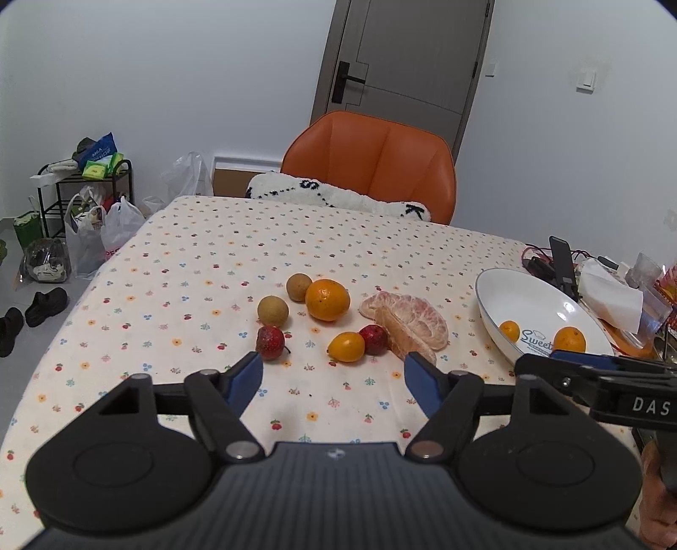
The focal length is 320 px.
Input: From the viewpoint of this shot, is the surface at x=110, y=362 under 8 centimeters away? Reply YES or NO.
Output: NO
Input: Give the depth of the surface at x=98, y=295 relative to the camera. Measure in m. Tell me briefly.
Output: Measured from the camera, the surface at x=98, y=295 is 0.241 meters away.
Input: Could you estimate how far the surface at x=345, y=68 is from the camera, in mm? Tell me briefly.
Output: The z-distance from the camera to the surface at x=345, y=68 is 1361 millimeters.
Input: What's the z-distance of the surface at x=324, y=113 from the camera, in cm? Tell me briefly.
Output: In this image, the depth of the surface at x=324, y=113 is roughly 148.9 centimeters.
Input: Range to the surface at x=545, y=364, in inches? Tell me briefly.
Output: From the viewpoint of this photo, the surface at x=545, y=364 is 6.0 inches away.
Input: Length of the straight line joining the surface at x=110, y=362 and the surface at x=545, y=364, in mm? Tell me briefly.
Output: The estimated distance from the surface at x=545, y=364 to the surface at x=110, y=362 is 299 millimeters.
